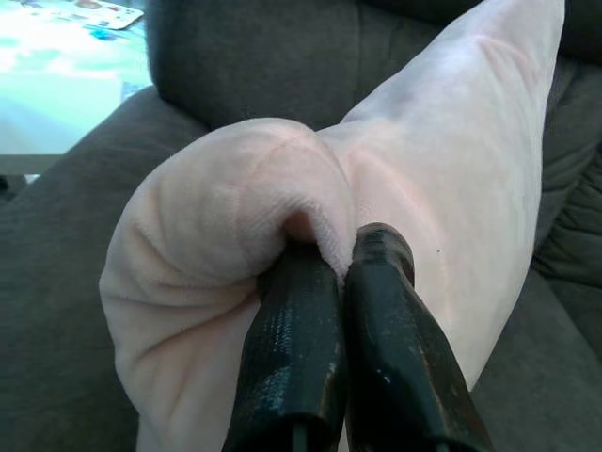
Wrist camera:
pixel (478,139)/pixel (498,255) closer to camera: pixel (498,255)
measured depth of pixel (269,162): 7.5 cm
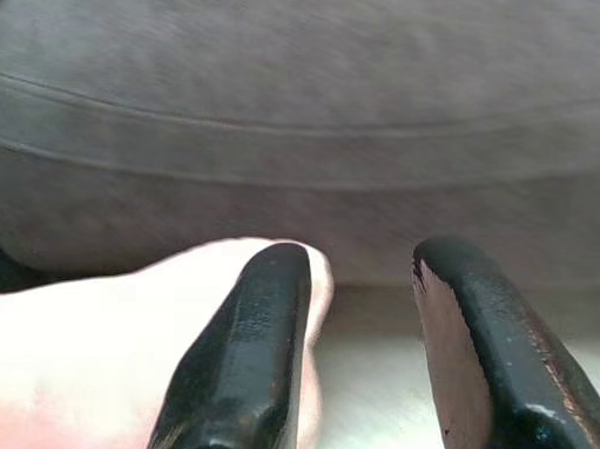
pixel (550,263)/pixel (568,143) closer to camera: pixel (568,143)
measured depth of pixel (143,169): 31.3 cm
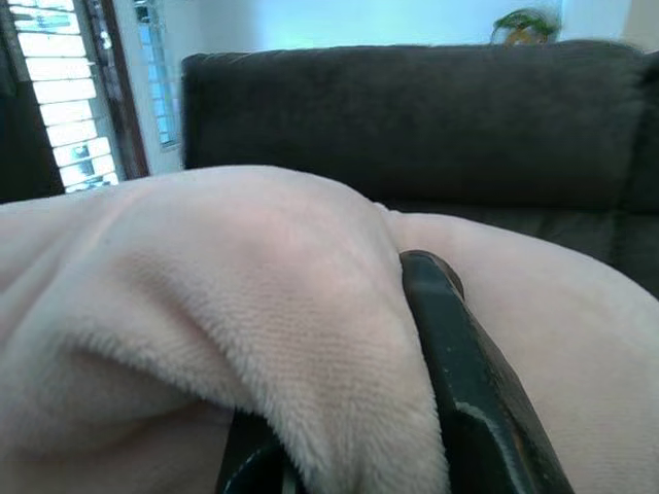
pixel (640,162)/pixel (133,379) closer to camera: pixel (133,379)
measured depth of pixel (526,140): 53.5 cm
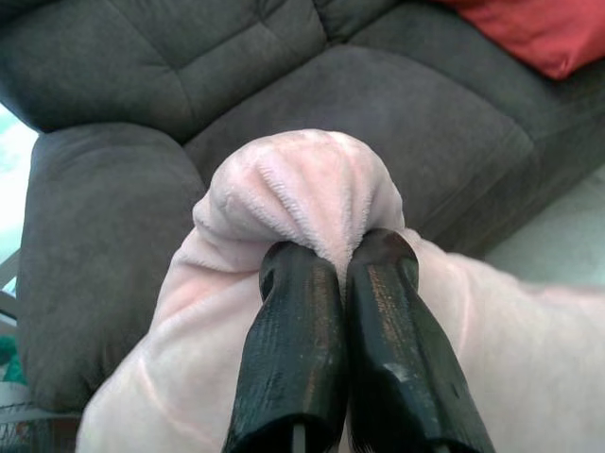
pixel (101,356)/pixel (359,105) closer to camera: pixel (101,356)
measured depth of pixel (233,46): 81.6 cm
